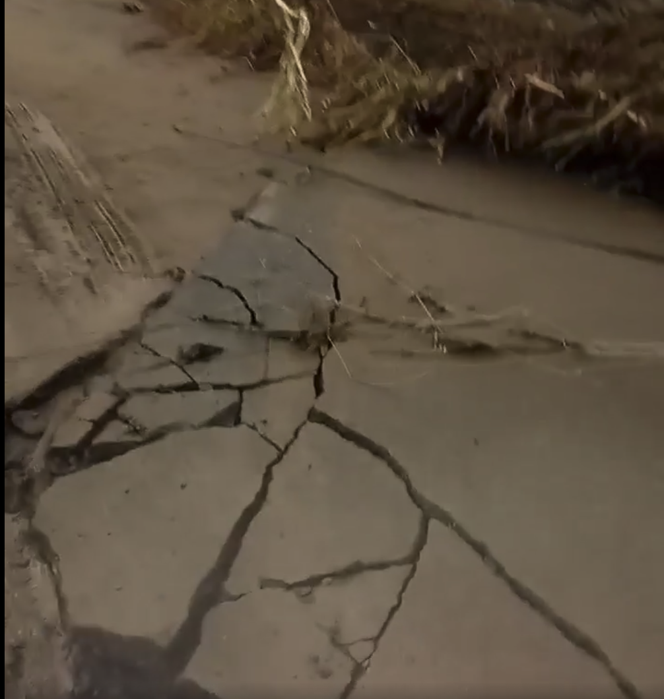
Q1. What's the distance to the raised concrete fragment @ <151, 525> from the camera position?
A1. 294 centimetres

